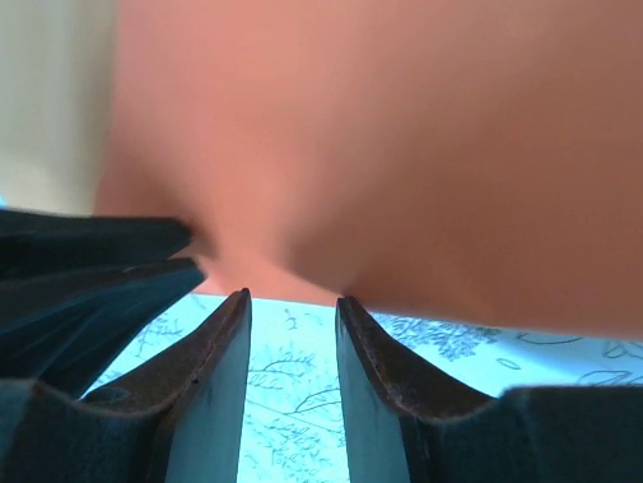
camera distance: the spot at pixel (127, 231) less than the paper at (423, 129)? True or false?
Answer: False.
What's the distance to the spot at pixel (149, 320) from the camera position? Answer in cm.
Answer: Around 17.8 cm.
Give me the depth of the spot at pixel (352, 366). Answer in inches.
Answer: Around 4.1 in.
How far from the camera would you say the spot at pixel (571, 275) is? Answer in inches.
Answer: Around 4.7 in.
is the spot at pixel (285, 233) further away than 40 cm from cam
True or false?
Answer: False.
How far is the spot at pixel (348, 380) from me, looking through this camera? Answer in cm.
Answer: Around 11.2 cm.
